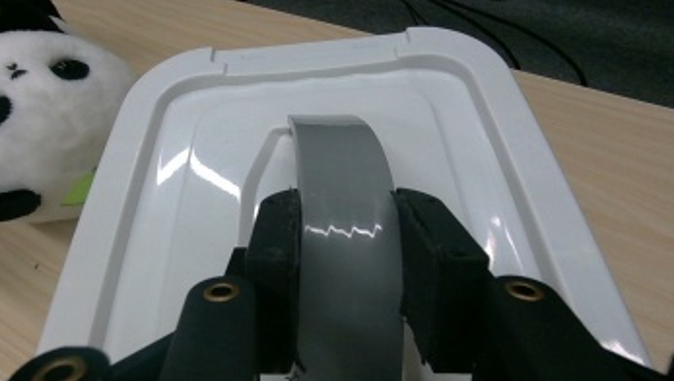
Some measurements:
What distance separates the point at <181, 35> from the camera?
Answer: about 43.3 cm
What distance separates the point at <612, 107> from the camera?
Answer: about 35.3 cm
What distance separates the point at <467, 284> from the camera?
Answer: about 7.8 cm
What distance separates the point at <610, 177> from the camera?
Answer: about 31.2 cm
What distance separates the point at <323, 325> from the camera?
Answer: about 9.3 cm
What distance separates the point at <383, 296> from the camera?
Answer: about 9.5 cm
